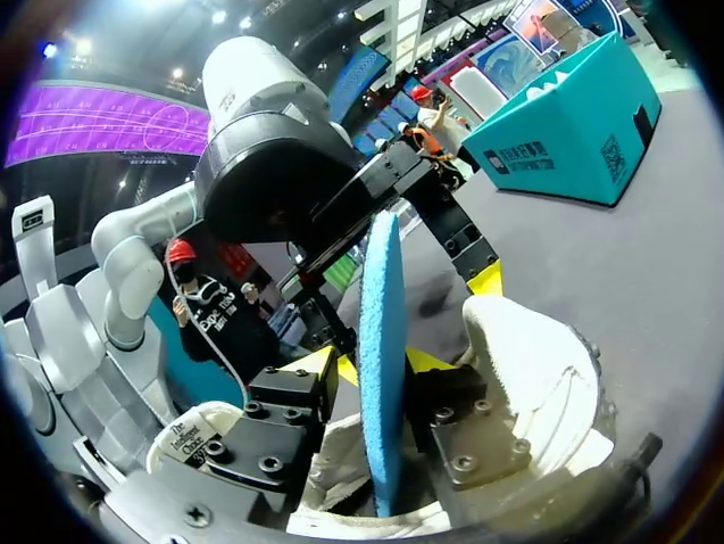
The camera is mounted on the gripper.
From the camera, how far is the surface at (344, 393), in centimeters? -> 34.6 centimeters
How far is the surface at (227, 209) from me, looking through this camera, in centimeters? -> 8.8 centimeters
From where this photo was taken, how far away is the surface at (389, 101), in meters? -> 5.815 meters
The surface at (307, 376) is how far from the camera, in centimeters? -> 8.4 centimeters
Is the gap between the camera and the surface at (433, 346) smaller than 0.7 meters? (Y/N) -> Y
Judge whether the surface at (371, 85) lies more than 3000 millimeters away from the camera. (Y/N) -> Y
